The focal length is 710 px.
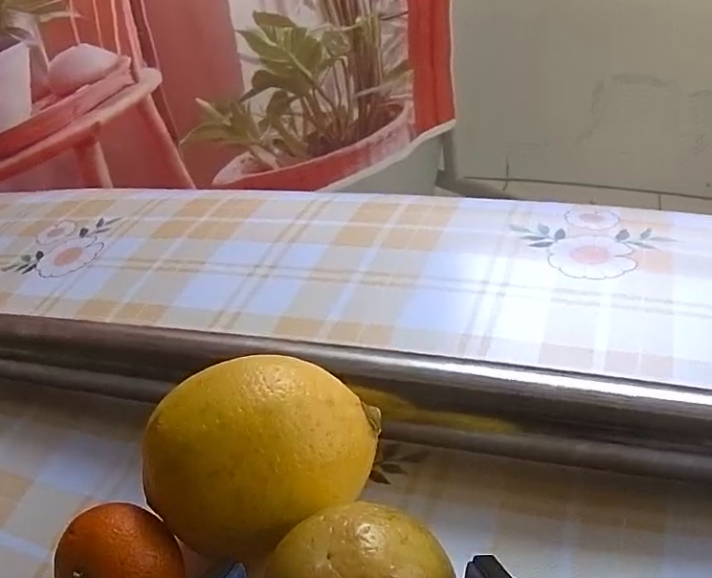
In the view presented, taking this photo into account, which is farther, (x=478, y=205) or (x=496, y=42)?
(x=496, y=42)

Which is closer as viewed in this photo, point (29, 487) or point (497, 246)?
point (29, 487)

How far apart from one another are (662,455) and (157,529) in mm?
140

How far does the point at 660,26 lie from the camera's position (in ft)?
3.579

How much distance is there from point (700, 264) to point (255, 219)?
0.717ft

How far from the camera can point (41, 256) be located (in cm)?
37.9

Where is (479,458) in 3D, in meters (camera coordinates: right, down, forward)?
(0.038, 0.052, 0.214)

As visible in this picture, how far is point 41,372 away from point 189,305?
74 millimetres

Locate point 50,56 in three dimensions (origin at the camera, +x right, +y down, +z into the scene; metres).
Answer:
(-0.328, -0.263, 0.702)

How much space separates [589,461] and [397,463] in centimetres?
6.0

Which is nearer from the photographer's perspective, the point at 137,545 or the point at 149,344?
the point at 137,545

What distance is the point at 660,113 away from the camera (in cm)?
117.8

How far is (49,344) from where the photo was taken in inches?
10.21

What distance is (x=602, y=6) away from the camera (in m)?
1.105

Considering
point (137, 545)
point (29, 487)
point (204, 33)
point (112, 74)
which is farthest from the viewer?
point (204, 33)

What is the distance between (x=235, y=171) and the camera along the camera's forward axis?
93.6 cm

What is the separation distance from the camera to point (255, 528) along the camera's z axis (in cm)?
17.0

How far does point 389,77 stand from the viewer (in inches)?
40.77

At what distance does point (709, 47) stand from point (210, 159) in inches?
33.43

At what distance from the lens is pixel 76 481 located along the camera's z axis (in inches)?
9.12

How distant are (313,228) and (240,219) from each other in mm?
46

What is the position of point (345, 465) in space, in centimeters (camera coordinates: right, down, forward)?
(-0.3, 4.5, 17.8)

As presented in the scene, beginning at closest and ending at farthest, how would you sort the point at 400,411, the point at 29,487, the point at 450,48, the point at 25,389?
the point at 400,411 → the point at 29,487 → the point at 25,389 → the point at 450,48
